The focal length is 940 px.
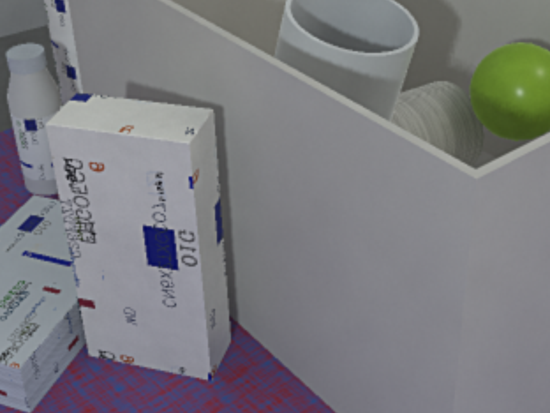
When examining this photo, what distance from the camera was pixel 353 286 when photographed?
52.0 cm

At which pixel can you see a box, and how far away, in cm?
(0, 315), 61.6 cm

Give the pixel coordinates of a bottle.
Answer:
(32, 115)

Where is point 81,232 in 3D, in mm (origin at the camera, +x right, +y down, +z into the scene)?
(-118, 16, 576)

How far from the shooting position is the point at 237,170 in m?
0.579

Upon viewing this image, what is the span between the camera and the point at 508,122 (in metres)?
0.661

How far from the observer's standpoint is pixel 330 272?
534mm

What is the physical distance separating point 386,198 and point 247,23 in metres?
0.382

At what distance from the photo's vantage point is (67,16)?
783mm

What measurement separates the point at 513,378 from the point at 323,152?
16.0cm

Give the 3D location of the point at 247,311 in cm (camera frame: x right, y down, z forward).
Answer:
(-1.9, 7.1, 64.3)

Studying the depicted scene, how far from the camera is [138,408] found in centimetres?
60.0

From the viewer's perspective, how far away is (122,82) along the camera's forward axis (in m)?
0.670

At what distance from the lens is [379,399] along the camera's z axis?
0.543 meters
